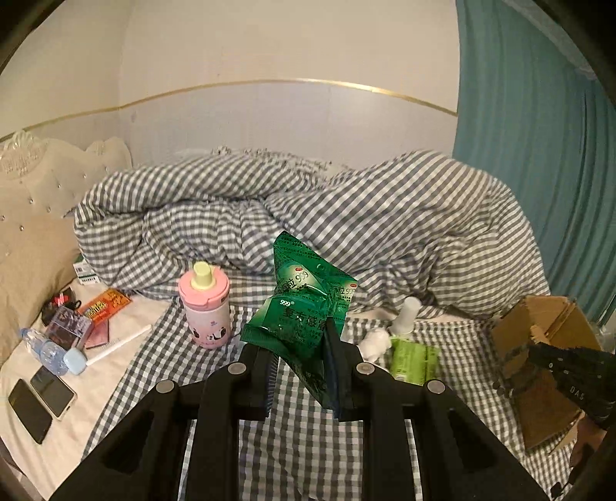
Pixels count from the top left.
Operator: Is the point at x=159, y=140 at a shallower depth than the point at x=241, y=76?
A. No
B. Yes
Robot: A. No
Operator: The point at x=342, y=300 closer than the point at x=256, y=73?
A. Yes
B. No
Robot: A. Yes
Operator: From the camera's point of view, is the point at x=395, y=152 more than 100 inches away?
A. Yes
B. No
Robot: B. No
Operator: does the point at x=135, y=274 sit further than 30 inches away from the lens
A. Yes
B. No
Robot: B. No
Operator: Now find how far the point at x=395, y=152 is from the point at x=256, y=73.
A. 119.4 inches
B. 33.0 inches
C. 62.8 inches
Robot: B. 33.0 inches
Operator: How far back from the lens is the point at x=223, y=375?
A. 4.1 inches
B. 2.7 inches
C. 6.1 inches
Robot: B. 2.7 inches
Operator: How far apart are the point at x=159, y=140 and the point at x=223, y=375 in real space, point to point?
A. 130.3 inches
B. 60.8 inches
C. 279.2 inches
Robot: B. 60.8 inches
